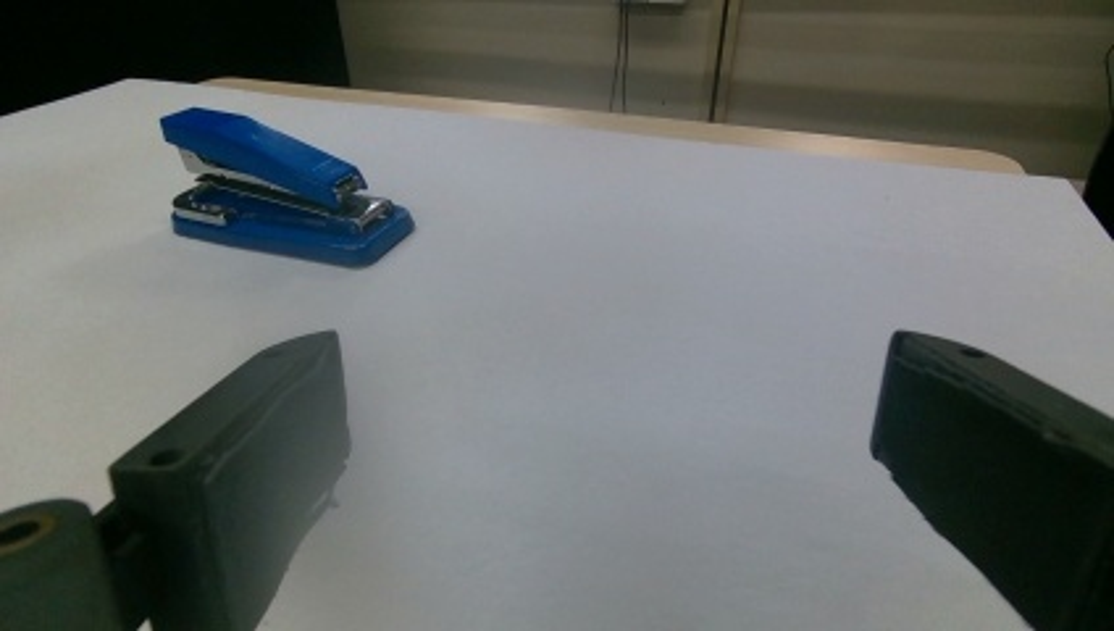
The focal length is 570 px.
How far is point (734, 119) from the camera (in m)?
1.436
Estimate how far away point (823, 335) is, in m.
0.226
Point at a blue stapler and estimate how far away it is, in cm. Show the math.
Pixel: (277, 201)
Endpoints: (273, 250), (293, 139)
Size in pixels = √((293 − 273)² + (250 − 139)²) = 113 px
Real size ≈ 5.7 cm
Depth = focal length × real size ÷ size in pixels = 570 × 5.7 ÷ 113 = 28.8 cm
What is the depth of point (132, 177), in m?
0.380
